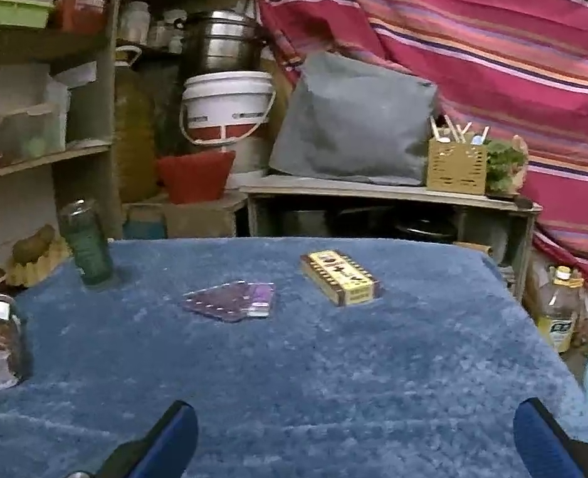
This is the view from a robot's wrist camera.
I'd like to know which is nearer the camera: the surface at (451, 172) or the surface at (173, 61).
the surface at (451, 172)
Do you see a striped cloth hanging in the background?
Yes, a pink striped cloth hangs in the background.
So how far away from us is the surface at (197, 327) in this picture (cm)? A rough figure will do.
41cm
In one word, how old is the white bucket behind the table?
Unknown
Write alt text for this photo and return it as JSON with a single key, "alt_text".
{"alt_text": "A table covered with a blue cloth holds a few small packages and a green can, with cluttered shelves, stacked containers and a striped pink cloth behind it."}
i need the depth for the surface at (47, 122)
In cm, please. A rough figure will do.
76cm
